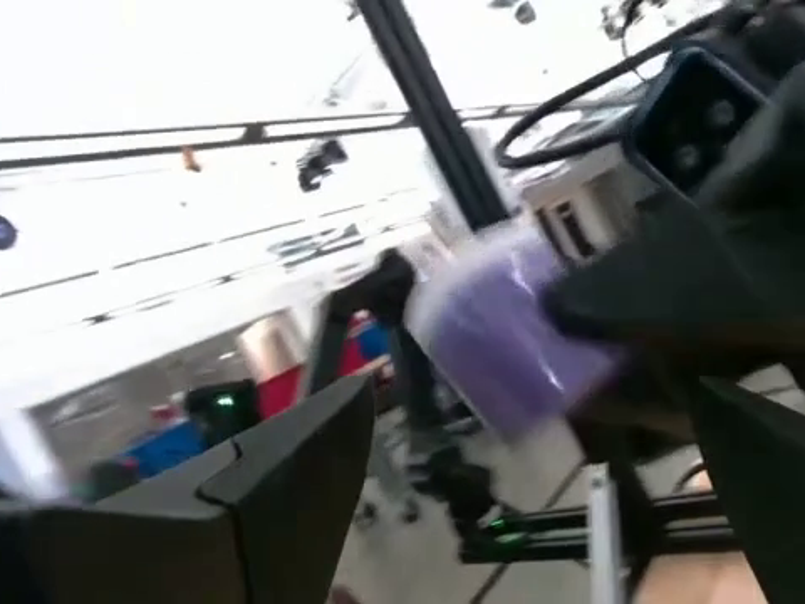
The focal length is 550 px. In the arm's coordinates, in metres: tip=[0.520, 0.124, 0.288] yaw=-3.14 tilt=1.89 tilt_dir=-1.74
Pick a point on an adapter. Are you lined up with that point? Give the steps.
Adapter: at (488, 349)
Going straight down, the gripper lands at: (537, 399)
Gap right in the image: about -0.004 m
Gap up in the image: about 0.006 m
Image right, in the arm's axes = (cos(yaw), sin(yaw)) = (cos(-3.14), sin(-3.14)) = (-1.000, -0.002)
Image up, in the arm's axes = (-sin(yaw), cos(yaw)) = (0.002, -1.000)
Move = gap right * image right + gap up * image up = -0.004 * (-1.000, -0.002) + 0.006 * (0.002, -1.000) = (0.004, -0.006) m
Goal = tip + move = (0.520, 0.124) + (0.004, -0.006) = (0.524, 0.118) m
Length of the move = sqrt(0.004^2 + (-0.006)^2) = 0.007 m
Lined up (within 0.02 m)? 0.007 < 0.02, so yes
